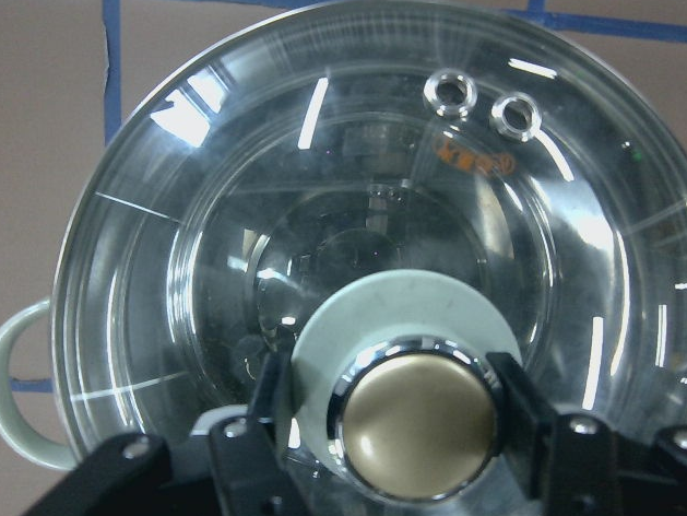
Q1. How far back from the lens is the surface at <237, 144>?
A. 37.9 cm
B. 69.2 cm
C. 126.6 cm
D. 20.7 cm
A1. D. 20.7 cm

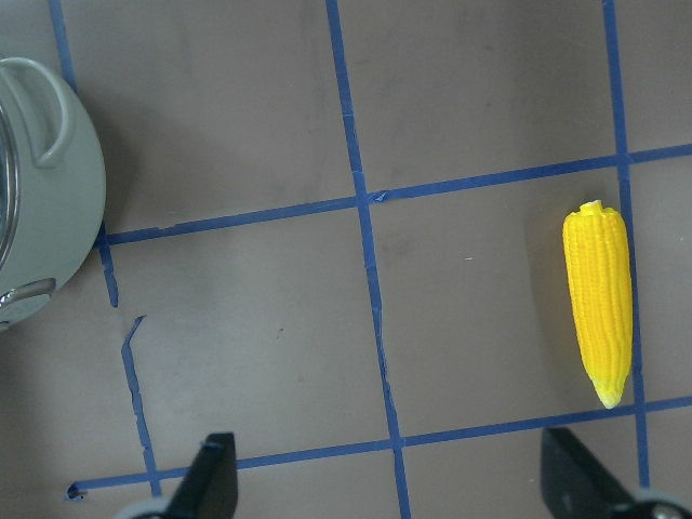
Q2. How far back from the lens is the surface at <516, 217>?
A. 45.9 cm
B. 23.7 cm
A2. A. 45.9 cm

